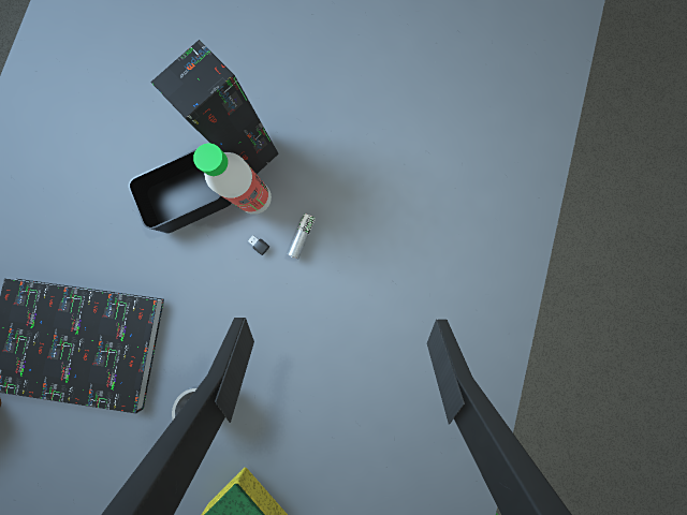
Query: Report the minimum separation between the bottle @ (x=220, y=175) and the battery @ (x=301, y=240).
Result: around 6 cm
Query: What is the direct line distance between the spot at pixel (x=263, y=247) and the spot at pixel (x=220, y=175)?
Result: around 13 cm
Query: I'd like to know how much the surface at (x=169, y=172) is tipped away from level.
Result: around 88°
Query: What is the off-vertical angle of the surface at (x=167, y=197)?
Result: around 90°
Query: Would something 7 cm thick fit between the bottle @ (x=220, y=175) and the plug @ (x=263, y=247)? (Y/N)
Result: N
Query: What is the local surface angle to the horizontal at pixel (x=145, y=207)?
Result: around 89°
